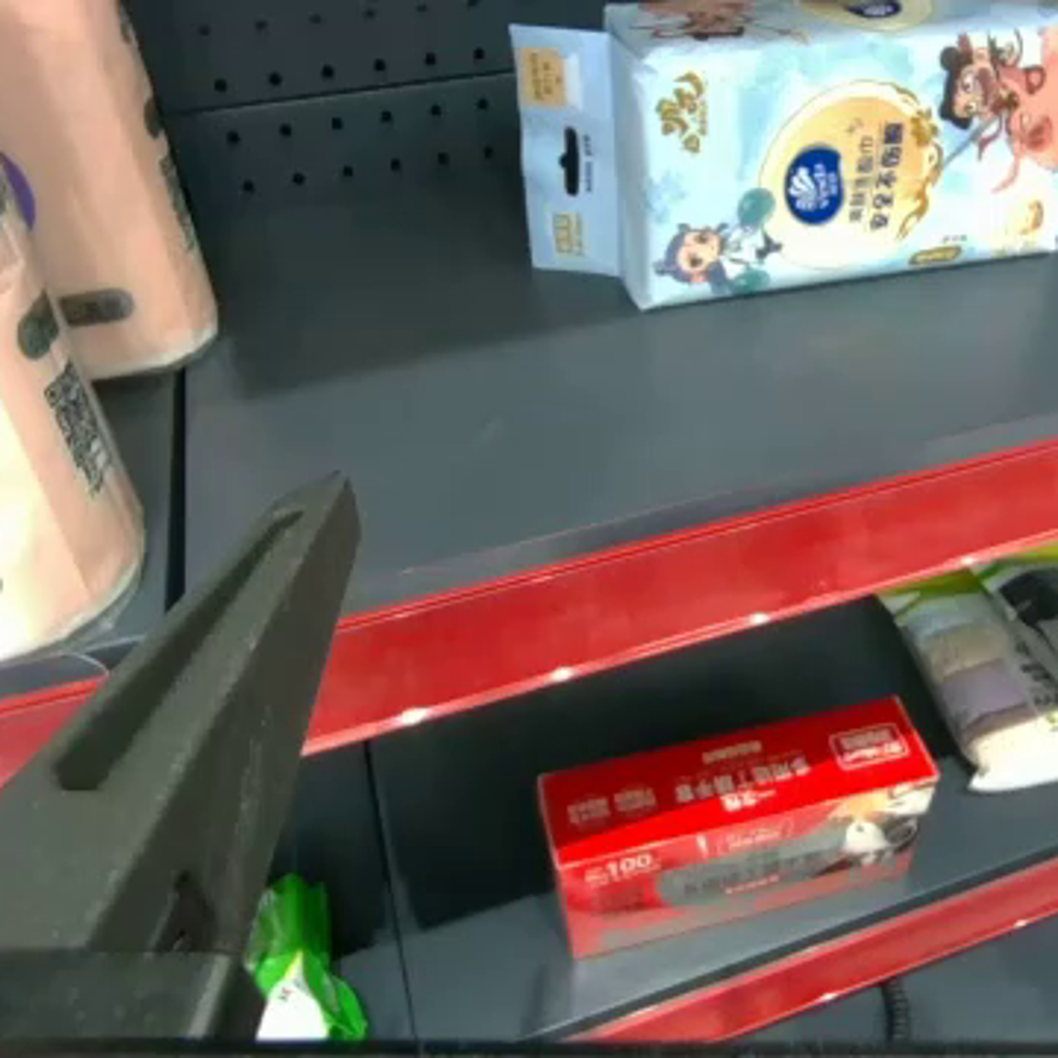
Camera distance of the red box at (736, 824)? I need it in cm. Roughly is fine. 57cm
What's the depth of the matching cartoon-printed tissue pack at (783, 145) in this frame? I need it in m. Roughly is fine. 0.38m
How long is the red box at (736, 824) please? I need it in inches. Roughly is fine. 9in
